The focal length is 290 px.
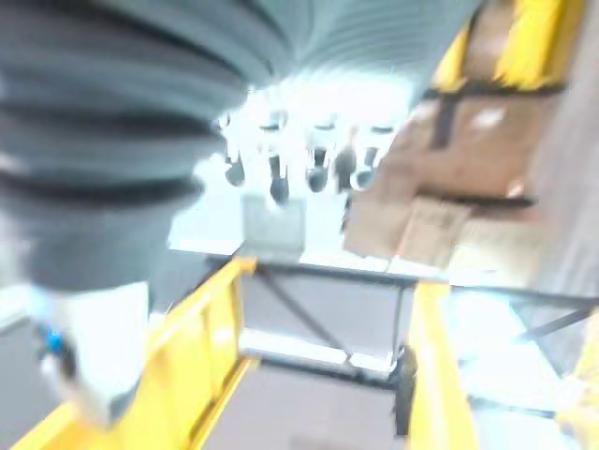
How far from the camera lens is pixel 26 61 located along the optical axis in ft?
0.282

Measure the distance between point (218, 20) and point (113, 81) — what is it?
0.037 m

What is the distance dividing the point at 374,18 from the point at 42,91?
13.0 centimetres

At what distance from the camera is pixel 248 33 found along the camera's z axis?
0.329 ft

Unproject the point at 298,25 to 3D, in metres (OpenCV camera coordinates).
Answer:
(0.005, -0.080, 0.112)

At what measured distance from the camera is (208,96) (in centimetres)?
10.9

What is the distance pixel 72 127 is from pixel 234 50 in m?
0.058

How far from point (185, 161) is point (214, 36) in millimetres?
49

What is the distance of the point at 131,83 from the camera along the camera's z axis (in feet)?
0.303

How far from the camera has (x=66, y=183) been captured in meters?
0.109

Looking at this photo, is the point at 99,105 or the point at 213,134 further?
the point at 213,134

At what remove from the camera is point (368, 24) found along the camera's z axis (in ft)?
0.389

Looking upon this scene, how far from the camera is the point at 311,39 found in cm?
12.9

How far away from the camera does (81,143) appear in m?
0.097

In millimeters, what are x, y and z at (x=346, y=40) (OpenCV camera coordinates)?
(28, -88, 133)

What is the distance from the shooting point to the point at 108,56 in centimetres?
8.5

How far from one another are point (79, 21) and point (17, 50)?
0.024 metres

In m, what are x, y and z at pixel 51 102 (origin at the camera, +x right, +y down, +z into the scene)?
(-0.074, -0.043, 0.093)
